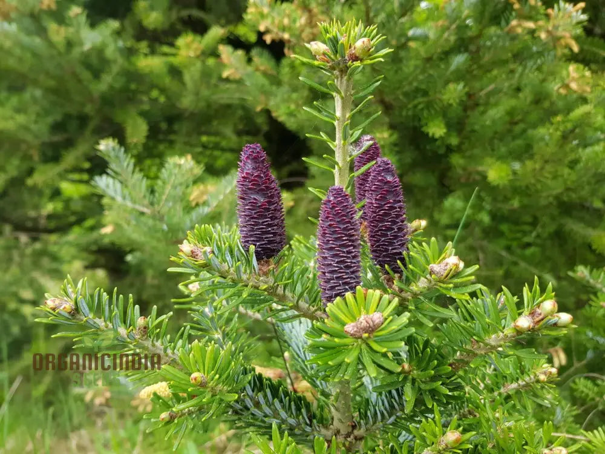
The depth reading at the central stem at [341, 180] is 301 mm.
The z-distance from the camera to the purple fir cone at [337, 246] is 272 mm.
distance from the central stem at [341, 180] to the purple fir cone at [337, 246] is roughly 46 mm
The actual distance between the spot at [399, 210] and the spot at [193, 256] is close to 112 mm.
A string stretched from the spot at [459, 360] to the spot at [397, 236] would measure 82 mm.
